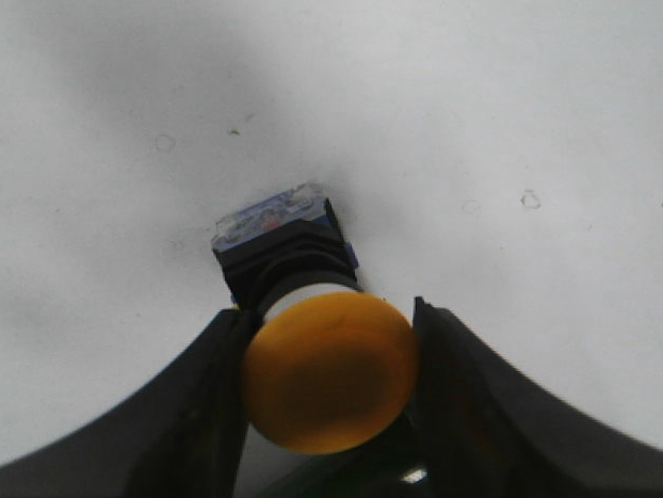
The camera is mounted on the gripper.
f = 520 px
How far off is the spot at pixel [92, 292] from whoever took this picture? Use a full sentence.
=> In this image, the depth of the spot at pixel [92, 292] is roughly 6.6 inches.
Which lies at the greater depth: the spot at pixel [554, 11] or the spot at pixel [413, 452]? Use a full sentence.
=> Comparing how far the spot at pixel [554, 11] and the spot at pixel [413, 452] are from the camera, the farther is the spot at pixel [554, 11].
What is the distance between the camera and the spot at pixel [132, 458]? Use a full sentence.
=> Seen from the camera, the spot at pixel [132, 458] lies at a depth of 2.5 inches.
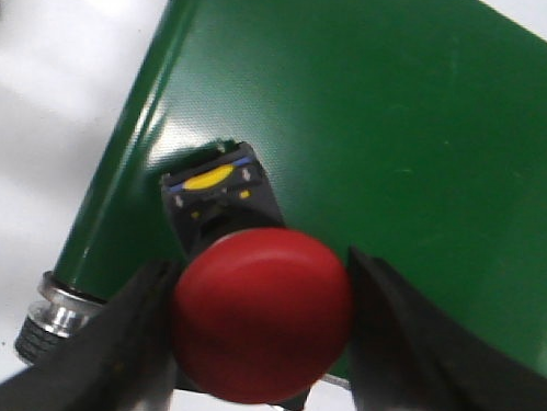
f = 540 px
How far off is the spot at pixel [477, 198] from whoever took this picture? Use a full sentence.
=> In this image, the depth of the spot at pixel [477, 198] is roughly 8.4 inches.
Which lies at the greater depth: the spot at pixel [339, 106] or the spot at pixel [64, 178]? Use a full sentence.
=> Comparing how far the spot at pixel [339, 106] and the spot at pixel [64, 178] are from the camera, the farther is the spot at pixel [64, 178].
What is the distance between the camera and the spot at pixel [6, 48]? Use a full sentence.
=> Seen from the camera, the spot at pixel [6, 48] lies at a depth of 8.5 inches.
